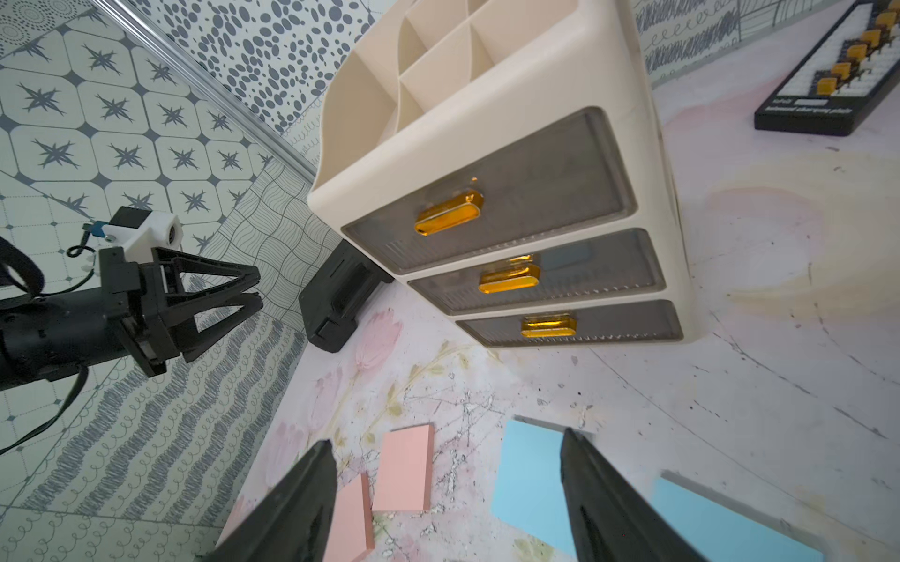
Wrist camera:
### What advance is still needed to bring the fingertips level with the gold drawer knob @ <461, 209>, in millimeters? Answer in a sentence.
The forward distance from the fingertips along the gripper's axis to the gold drawer knob @ <461, 209> is 114 mm.

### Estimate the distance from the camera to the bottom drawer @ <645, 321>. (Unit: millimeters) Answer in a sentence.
The z-distance from the camera to the bottom drawer @ <645, 321> is 239 mm.

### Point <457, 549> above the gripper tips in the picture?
No.

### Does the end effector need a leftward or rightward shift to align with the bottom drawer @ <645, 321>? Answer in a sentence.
To grasp the bottom drawer @ <645, 321>, the jaws have to slide right.

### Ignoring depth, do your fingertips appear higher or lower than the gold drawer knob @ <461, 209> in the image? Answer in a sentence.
The fingertips are lower in the image.

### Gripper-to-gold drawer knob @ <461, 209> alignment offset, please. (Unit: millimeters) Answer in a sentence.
For the TCP to aim directly at the gold drawer knob @ <461, 209>, the required in-plane correction is 7 mm to the right and 39 mm up.

